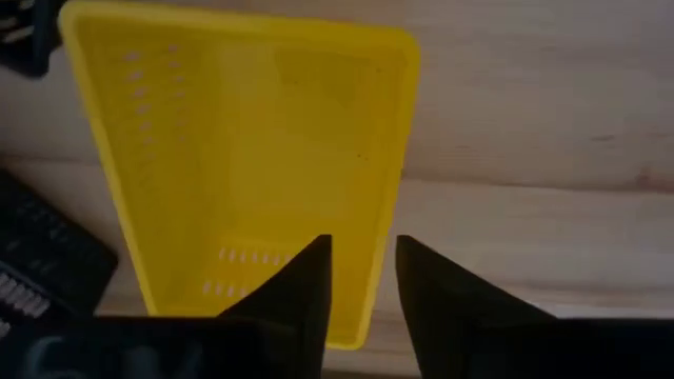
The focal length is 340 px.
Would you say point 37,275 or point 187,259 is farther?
point 37,275

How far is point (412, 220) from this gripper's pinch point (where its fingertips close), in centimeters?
10.9

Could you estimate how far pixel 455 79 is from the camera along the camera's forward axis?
0.546 feet

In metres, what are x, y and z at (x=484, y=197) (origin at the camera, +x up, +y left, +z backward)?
(-0.003, -0.085, -0.200)

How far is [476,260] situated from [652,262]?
0.11m

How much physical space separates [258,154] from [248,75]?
43 mm

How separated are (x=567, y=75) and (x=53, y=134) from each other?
28.7 centimetres

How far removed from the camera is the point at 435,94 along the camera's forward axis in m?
0.17

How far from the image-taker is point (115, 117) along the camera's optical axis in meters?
0.12

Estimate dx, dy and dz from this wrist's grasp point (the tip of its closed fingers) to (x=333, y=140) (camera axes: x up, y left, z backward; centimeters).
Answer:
(4.7, 1.4, -7.4)

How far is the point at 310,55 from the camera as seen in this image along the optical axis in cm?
16.1

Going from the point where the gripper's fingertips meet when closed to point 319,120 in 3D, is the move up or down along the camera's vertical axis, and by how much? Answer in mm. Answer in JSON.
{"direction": "up", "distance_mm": 57}

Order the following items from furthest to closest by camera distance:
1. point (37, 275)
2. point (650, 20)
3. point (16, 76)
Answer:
point (37, 275) → point (16, 76) → point (650, 20)

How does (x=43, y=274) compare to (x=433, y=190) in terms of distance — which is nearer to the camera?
(x=433, y=190)

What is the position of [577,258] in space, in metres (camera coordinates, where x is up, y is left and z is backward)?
(-0.042, -0.152, -0.216)

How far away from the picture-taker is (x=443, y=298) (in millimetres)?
70

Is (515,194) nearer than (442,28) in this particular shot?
No

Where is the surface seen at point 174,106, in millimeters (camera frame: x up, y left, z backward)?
(39, 75, -154)

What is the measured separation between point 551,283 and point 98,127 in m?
0.27

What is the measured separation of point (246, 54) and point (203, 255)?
120 millimetres

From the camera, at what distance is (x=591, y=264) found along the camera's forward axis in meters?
0.22

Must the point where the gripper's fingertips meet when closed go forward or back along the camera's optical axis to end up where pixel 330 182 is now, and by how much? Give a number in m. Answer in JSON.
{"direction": "forward", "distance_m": 0.089}

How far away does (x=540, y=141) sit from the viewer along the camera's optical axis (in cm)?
17.8

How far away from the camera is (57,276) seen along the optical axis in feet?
0.77

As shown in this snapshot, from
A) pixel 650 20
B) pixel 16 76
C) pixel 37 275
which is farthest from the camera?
pixel 37 275

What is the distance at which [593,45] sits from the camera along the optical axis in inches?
6.01

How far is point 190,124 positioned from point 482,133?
150 millimetres
